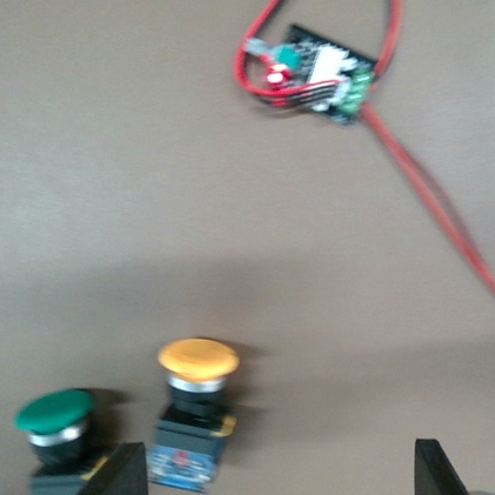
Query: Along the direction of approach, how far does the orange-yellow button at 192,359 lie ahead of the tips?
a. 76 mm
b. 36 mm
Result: a
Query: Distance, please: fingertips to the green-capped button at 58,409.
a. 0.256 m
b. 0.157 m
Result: b
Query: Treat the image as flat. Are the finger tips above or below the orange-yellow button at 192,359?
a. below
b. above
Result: a
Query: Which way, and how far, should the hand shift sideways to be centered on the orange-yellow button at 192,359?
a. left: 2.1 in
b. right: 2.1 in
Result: a
